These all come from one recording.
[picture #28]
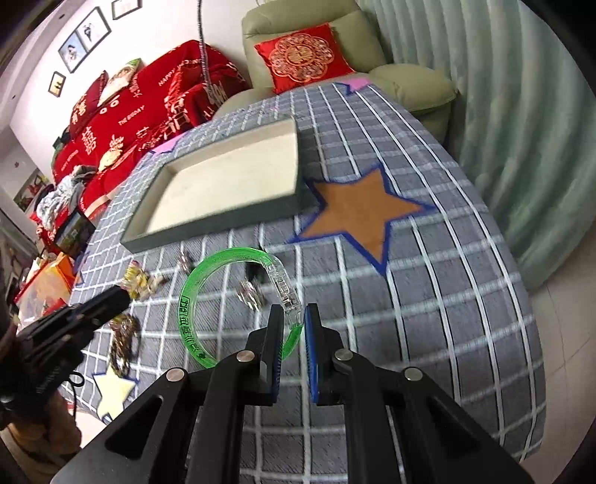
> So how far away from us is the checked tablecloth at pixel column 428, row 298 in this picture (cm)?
16 cm
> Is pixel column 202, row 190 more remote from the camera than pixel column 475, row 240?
yep
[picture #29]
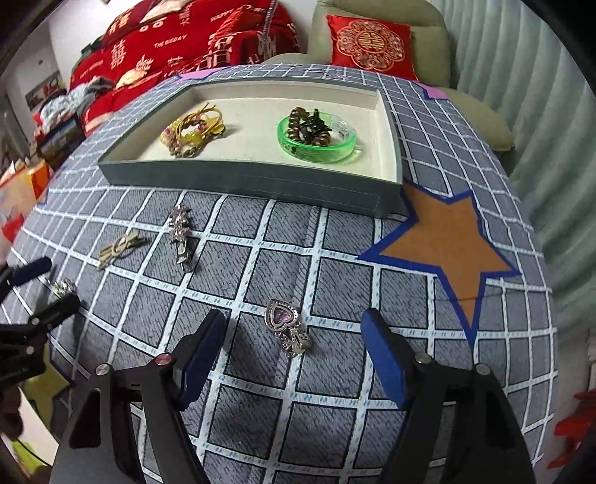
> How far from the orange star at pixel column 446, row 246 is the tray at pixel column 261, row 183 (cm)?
15 cm
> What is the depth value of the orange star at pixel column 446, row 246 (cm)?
15 cm
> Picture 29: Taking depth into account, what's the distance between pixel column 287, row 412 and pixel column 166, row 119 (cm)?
36 cm
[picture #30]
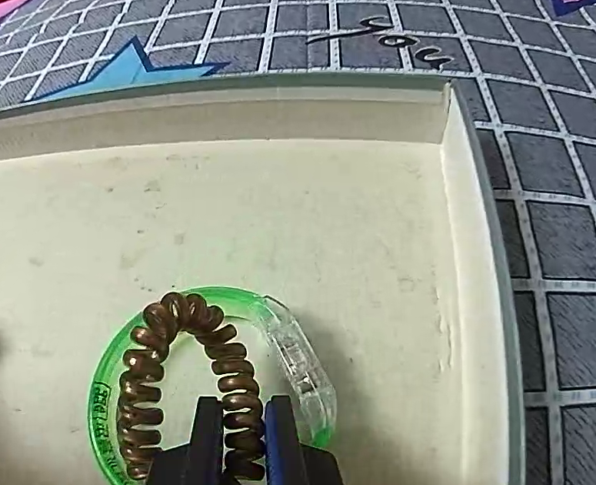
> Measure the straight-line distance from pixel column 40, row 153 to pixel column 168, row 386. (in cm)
15 cm
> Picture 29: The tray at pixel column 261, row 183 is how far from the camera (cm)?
16 cm
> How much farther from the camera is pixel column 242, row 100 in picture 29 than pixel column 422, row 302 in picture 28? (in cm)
11 cm
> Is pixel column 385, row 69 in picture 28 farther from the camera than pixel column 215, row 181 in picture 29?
yep
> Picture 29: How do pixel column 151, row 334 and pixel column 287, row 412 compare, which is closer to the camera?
pixel column 287, row 412
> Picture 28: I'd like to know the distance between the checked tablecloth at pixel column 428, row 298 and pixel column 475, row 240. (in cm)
8 cm
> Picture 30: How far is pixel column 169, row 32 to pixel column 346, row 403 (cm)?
26 cm
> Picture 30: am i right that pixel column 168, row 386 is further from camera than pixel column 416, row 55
nope
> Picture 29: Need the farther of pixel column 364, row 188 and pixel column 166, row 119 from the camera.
pixel column 166, row 119
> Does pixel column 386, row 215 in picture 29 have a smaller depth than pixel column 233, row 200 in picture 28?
yep
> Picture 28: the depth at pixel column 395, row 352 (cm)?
15 cm
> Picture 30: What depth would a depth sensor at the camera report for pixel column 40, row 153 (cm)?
22 cm
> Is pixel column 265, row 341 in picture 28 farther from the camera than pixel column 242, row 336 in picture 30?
nope
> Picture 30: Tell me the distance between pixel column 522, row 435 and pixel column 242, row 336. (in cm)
9 cm
